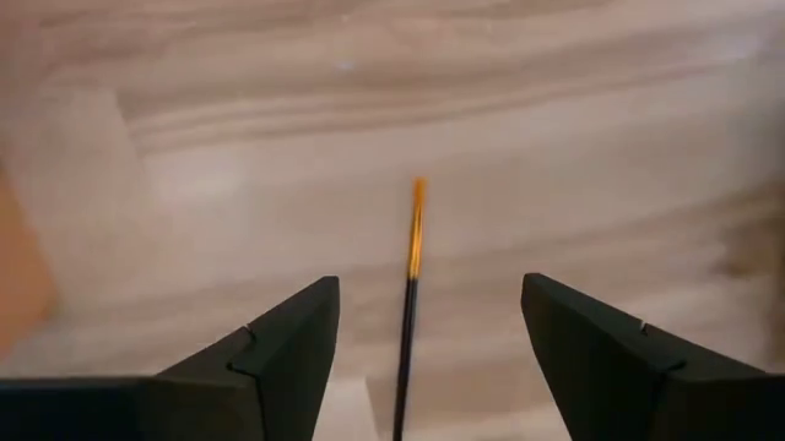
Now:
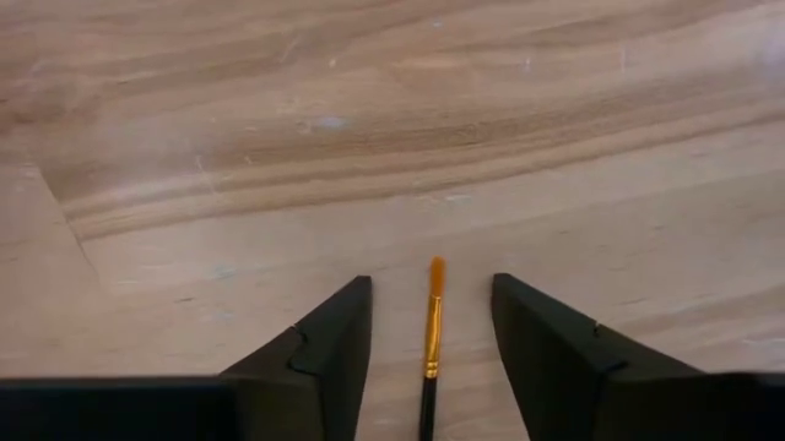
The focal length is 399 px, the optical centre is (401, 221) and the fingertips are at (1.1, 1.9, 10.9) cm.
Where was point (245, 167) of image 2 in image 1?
[275, 99]
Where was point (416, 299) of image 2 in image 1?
[402, 212]
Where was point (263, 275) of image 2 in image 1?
[284, 188]
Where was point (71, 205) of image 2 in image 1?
[136, 125]
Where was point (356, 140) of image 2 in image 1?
[361, 80]
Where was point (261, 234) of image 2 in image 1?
[284, 154]
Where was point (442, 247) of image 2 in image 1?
[424, 169]
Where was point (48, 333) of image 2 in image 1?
[111, 230]
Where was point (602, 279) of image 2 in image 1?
[541, 200]
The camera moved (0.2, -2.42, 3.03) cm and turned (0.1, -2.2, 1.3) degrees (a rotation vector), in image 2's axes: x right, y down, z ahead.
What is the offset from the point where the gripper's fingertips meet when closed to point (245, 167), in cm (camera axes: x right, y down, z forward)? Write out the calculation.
Match in image 1: (275, 99)
Lens distortion: small
Without the rotation = (275, 99) rotated by (-0.1, 2.2, -1.3) degrees = (289, 104)
Disparity in y = 104 - 167 = -63 px
Pixels from centre = 104 - 221 = -117 px
Depth = (focal length × move down - pixels from centre × move ahead) / disparity = (399 × (-2.42) - (-117) × 3.03) / (-63) = (-965.58 - (-354.51)) / (-63) = -611.07 / (-63) = 9.7 cm
Right of the camera = (x - centre x) × depth / focal length = (245 - 401) × 9.7 / 399 = -3.8 cm
Down from the camera = (y - centre y) × depth / focal length = (167 - 221) × 9.7 / 399 = -1.3 cm
Offset = (right, down, depth) - fingertips = (-3.8, -1.3, 9.7) - (1.1, 1.9, 10.9) = (-4.9, -3.2, -1.2) cm
Would closing now pinch that exact spot? no
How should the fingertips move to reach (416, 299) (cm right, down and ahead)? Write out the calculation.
Match in image 1: (402, 212)
Lens distortion: small
Without the rotation = (402, 212) rotated by (-0.1, 2.2, -1.3) degrees = (417, 212)
Disparity in y = 212 - 299 = -87 px
Pixels from centre = 212 - 221 = -9 px
Depth = (focal length × move down - pixels from centre × move ahead) / disparity = (399 × (-2.42) - (-9) × 3.03) / (-87) = (-965.58 - (-27.27)) / (-87) = -938.31 / (-87) = 10.8 cm
Right of the camera = (x - centre x) × depth / focal length = (416 - 401) × 10.8 / 399 = 0.4 cm
Down from the camera = (y - centre y) × depth / focal length = (299 - 221) × 10.8 / 399 = 2.1 cm
Offset = (right, down, depth) - fingertips = (0.4, 2.1, 10.8) - (1.1, 1.9, 10.9) = (-0.7, 0.2, -0.1) cm
Would closing now pinch that exact spot? yes
